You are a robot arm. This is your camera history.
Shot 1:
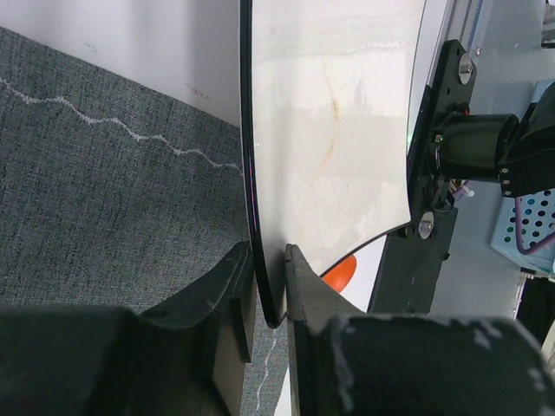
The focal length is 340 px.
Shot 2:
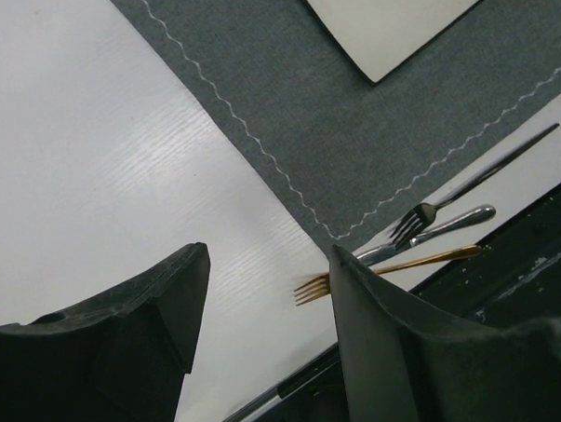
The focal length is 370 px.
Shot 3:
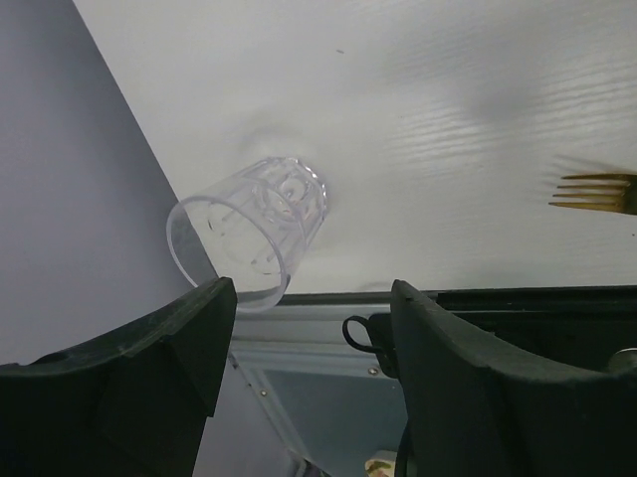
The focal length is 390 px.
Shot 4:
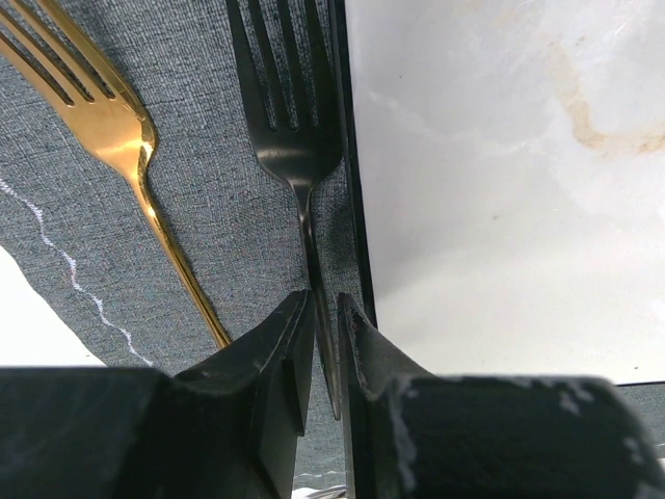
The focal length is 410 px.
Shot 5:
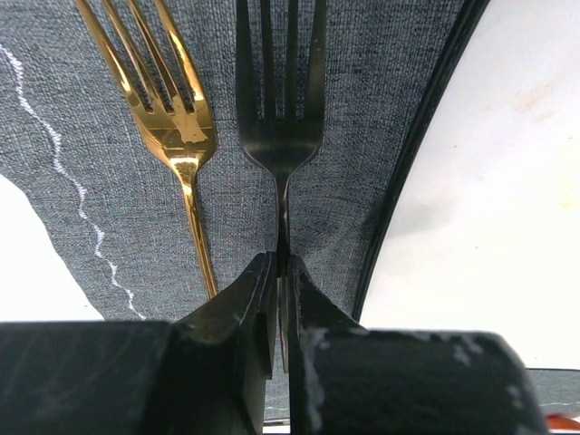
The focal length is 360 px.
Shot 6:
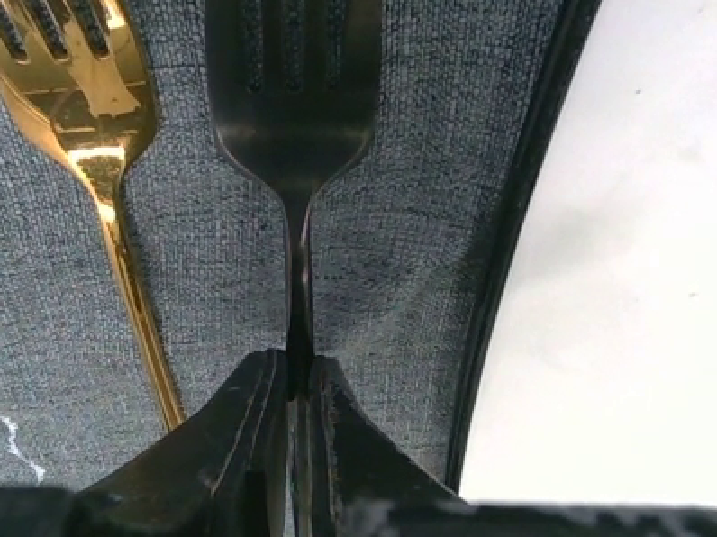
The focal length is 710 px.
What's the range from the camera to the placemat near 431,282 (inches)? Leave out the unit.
5.7
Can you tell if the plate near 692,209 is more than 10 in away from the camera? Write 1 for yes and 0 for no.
0
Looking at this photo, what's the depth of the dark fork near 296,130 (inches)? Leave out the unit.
4.4
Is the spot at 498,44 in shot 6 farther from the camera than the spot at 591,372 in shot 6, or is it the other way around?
spot at 591,372 in shot 6
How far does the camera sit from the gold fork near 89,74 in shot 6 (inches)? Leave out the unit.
4.1
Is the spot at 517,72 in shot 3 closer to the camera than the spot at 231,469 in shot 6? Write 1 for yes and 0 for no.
0
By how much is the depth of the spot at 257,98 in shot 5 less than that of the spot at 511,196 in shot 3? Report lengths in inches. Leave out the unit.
5.2
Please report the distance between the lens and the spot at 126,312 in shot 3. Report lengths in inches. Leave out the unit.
13.9
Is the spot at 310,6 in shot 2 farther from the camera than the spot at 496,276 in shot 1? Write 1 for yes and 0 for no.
0
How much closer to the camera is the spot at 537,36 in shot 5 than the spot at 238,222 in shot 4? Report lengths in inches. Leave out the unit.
2.3
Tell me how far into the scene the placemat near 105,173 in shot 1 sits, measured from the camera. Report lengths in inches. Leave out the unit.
5.8
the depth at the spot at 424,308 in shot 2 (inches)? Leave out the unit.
3.3
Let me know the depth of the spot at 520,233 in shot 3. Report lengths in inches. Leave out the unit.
9.7
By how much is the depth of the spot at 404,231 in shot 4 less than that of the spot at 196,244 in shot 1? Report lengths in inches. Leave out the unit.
2.0
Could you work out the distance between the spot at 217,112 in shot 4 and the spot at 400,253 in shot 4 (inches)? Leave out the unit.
2.9
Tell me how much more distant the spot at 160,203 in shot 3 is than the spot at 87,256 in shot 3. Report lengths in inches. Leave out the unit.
2.5
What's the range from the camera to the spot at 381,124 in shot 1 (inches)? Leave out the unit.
9.3
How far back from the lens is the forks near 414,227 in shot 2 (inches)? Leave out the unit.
15.1
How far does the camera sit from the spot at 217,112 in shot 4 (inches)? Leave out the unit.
4.6
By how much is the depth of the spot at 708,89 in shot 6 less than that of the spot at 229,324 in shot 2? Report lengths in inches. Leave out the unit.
11.0
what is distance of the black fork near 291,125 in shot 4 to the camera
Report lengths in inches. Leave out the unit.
4.7
